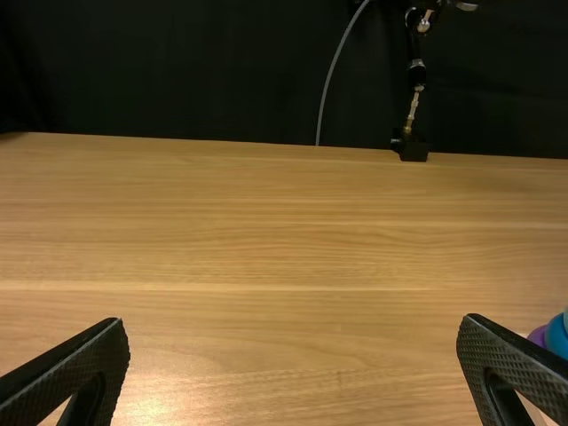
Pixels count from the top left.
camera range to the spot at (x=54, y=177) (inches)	18
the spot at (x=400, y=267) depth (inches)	14
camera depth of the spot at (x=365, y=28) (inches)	24
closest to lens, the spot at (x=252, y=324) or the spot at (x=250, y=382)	spot at (x=250, y=382)
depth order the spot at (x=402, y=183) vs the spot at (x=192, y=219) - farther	spot at (x=402, y=183)
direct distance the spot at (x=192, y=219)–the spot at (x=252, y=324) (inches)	6
